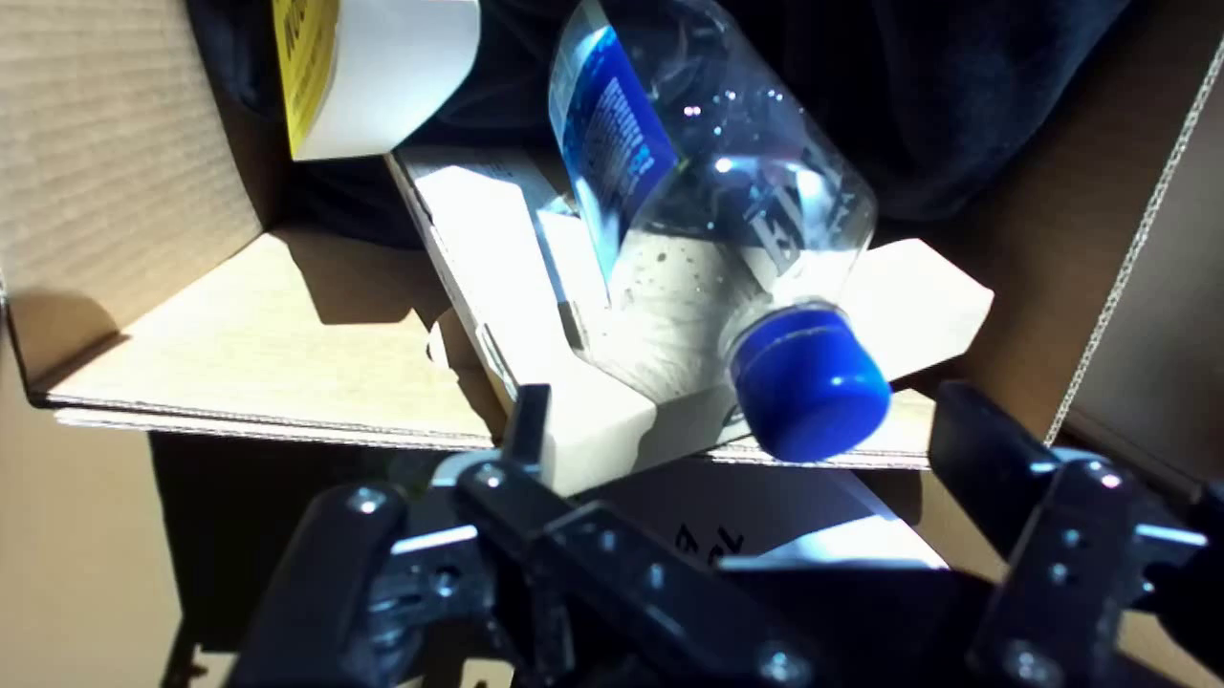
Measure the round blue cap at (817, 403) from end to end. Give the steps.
Physical size ≈ 3.2 cm
Edges: (765, 319), (846, 450)
Size in the image = sqrt((846 - 765)^2 + (450 - 319)^2) = 154 px
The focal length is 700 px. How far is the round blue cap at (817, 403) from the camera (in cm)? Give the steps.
Depth = focal length * physical size / size in the image = 700 * 3.2 / 154 = 14.5 cm
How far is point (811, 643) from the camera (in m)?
0.073
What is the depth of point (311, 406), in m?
0.213
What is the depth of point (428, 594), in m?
0.114
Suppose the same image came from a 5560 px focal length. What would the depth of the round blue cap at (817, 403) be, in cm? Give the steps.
Depth = focal length * physical size / size in the image = 5560 * 3.2 / 154 = 115.5 cm
